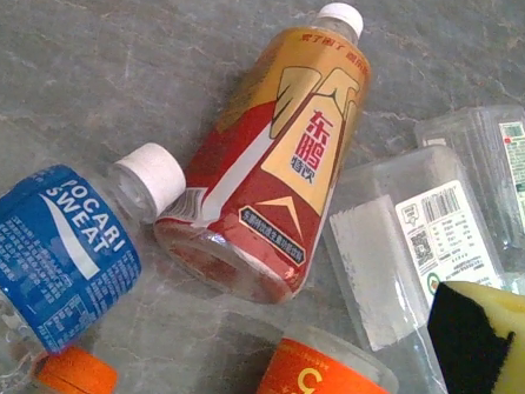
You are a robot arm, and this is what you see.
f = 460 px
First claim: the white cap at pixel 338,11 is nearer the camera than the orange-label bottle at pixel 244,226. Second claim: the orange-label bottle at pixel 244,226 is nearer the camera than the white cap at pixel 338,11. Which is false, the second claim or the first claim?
the first claim
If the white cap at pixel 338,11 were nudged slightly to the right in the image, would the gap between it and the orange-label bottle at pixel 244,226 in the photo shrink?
no
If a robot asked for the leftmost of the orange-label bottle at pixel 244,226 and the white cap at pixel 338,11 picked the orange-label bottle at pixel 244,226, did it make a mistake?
no
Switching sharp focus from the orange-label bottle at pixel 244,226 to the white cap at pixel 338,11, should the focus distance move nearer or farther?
farther
